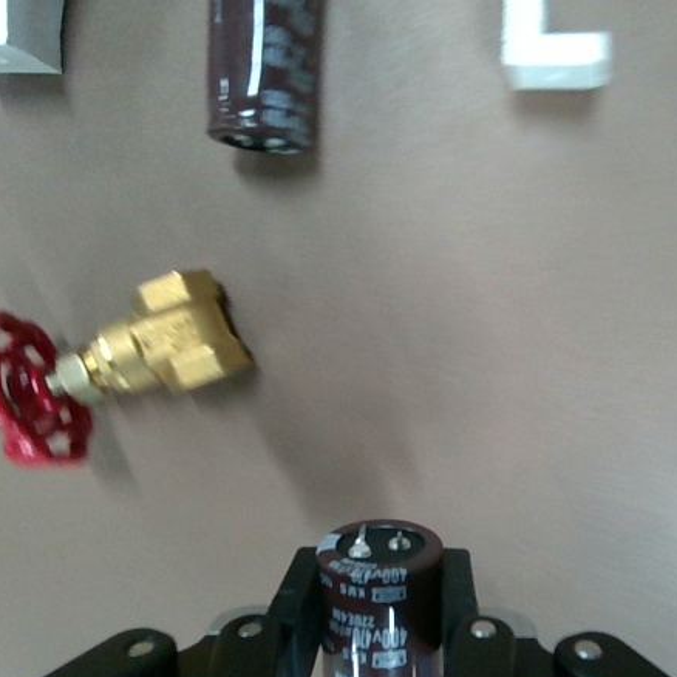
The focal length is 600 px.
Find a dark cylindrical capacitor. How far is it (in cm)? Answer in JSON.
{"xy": [377, 564], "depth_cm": 13.9}
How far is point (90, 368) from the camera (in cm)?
18.4
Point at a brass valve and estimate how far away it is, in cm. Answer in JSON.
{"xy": [178, 343], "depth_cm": 18.2}
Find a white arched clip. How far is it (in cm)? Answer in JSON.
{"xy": [543, 61], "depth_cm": 16.1}
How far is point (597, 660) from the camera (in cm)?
10.6
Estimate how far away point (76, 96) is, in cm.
19.9
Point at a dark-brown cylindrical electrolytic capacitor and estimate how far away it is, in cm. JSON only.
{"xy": [265, 42], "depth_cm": 16.5}
